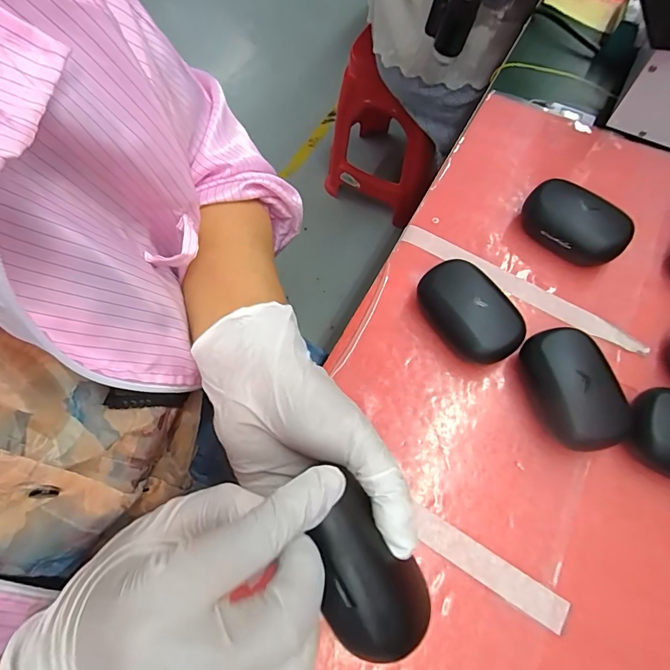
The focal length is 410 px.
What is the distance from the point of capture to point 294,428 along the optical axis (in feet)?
0.640

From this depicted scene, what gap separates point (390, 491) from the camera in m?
0.186

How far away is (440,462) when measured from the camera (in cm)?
28.5

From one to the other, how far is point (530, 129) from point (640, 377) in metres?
0.269

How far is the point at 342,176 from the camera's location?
1.271m

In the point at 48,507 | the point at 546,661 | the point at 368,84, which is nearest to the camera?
the point at 48,507

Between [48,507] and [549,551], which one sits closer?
[48,507]

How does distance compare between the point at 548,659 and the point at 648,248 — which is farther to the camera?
the point at 648,248

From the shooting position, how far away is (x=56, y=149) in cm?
15.6

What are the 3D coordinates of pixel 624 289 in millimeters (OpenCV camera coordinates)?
(244, -38, 341)

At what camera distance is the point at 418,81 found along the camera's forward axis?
0.882 meters

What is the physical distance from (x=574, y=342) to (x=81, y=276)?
0.300 metres

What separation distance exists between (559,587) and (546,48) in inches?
23.11

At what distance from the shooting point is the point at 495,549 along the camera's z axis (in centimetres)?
26.3

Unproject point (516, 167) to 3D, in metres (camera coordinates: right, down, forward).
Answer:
(0.178, -0.164, 0.397)

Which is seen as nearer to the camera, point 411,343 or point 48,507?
point 48,507

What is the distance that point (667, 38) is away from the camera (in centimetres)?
32.9

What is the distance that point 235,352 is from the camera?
0.683ft

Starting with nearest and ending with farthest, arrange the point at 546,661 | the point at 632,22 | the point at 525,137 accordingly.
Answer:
the point at 546,661, the point at 525,137, the point at 632,22

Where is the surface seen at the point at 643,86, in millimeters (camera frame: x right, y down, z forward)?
(289, -233, 380)

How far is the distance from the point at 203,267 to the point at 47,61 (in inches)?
4.78

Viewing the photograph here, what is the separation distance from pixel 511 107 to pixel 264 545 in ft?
1.569

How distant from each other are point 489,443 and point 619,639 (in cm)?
13.1
